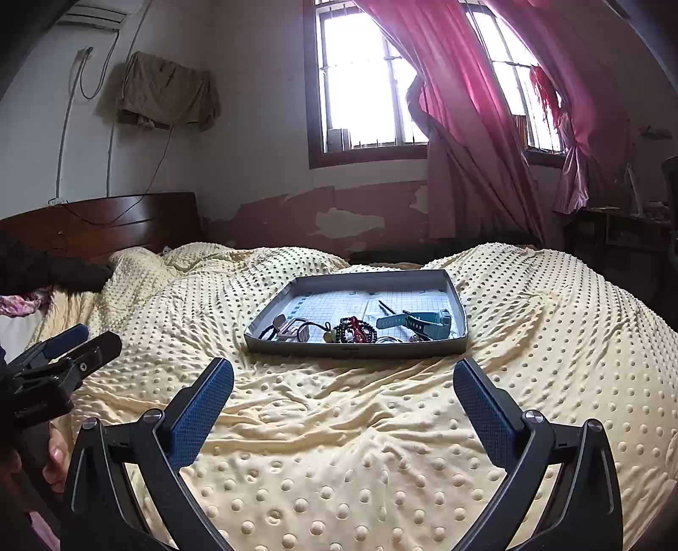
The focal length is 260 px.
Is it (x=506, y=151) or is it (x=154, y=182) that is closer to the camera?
(x=506, y=151)

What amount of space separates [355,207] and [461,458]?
1.312 metres

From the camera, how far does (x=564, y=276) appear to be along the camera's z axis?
422 mm

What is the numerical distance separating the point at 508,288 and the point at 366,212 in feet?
3.306

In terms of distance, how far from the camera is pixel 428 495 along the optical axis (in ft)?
0.457

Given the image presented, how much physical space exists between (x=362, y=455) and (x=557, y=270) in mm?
612

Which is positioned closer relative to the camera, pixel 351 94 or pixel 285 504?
pixel 285 504

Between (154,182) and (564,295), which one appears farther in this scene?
(154,182)

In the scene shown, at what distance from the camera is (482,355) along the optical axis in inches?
11.56

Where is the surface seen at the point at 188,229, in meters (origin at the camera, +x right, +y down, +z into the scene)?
(-1.005, -0.373, 1.481)

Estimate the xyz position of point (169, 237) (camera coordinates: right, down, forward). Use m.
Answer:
(-1.052, -0.298, 1.330)

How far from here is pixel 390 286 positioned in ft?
1.825

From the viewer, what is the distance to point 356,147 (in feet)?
4.336

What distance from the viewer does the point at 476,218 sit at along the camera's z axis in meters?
1.132

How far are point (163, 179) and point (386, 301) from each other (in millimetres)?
1594

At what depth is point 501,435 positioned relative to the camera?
0.203 ft

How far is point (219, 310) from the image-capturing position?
49.3 cm

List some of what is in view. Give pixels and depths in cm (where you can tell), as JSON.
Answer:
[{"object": "teal watch", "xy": [424, 324], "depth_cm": 35.1}, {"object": "yellow dotted bedspread", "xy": [339, 424], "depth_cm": 22.7}, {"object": "shallow grey tray", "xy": [262, 339]}]
